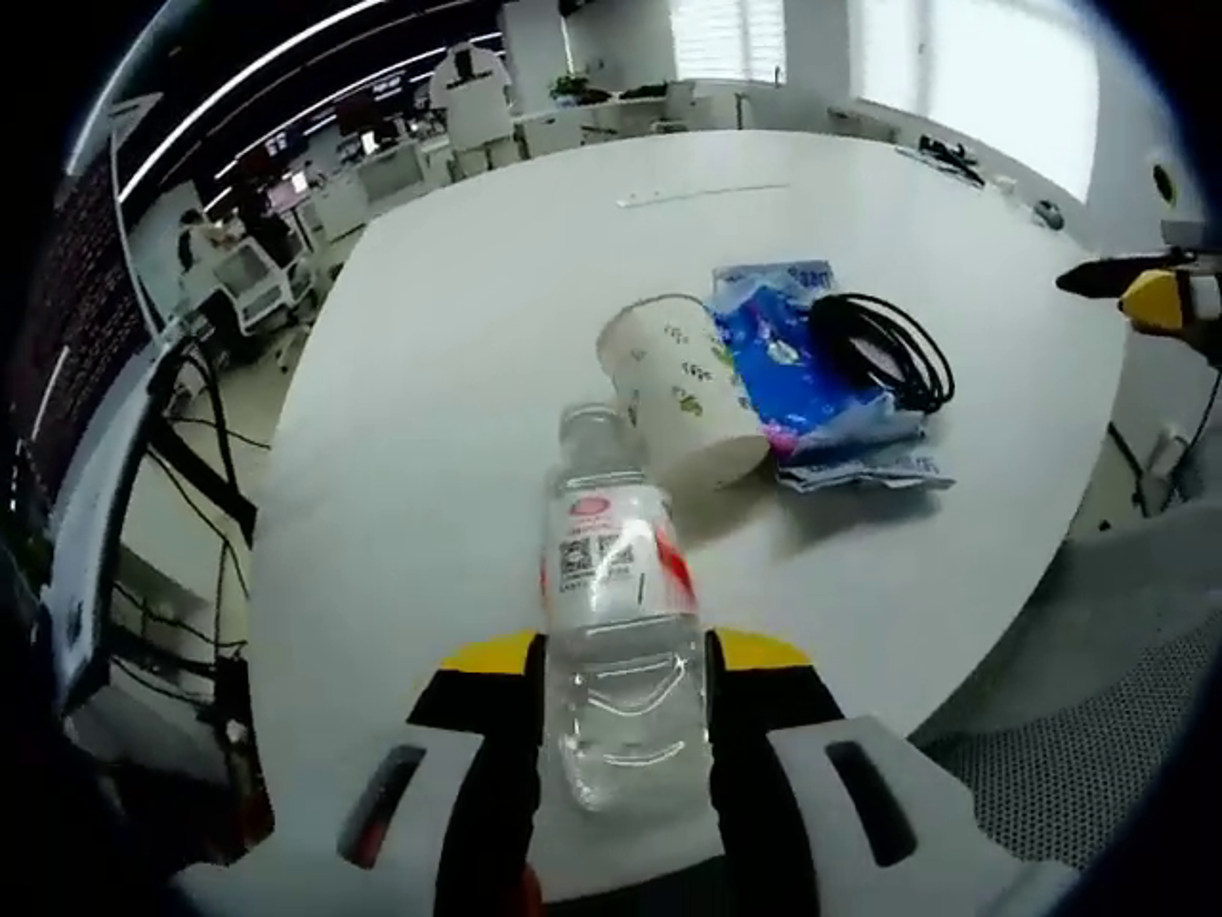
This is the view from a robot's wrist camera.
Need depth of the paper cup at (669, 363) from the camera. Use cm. I'd estimate 17.5 cm.
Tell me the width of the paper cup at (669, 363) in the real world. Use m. I'd say 0.052 m.
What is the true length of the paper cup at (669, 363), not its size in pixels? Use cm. around 9.6 cm
